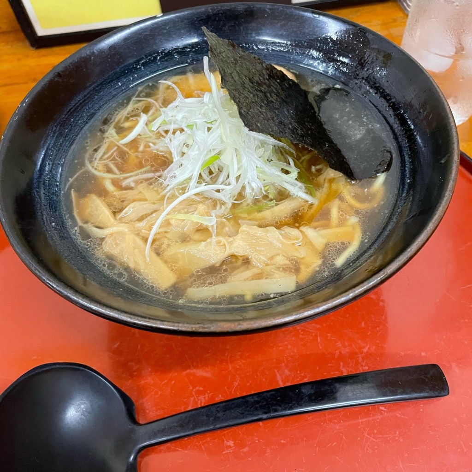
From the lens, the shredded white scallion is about 28.4 cm away.
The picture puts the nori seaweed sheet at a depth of 27.0 cm.
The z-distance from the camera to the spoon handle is 24.0 cm.
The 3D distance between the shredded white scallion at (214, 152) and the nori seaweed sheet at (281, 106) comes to 3.8 cm.
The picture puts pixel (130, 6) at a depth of 42.4 cm.
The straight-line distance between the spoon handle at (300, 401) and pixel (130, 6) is 30.6 cm.
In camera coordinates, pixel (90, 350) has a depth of 26.6 cm.
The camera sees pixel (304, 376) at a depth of 25.7 cm.
